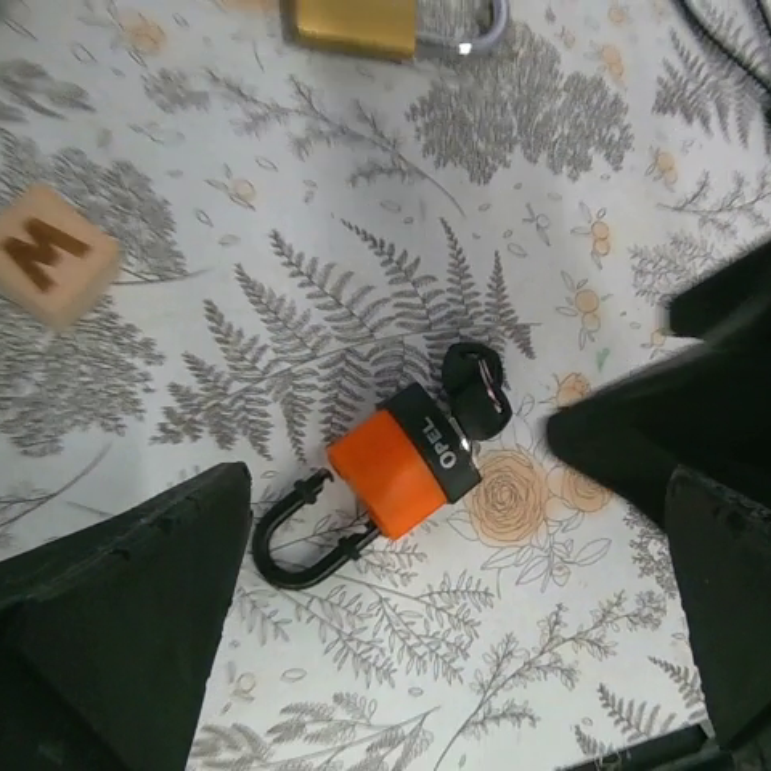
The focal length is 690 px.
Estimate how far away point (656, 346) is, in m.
0.333
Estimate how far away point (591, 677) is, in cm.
29.3
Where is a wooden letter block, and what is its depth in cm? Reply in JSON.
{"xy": [40, 252], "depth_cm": 20.3}
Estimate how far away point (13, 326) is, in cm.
22.3
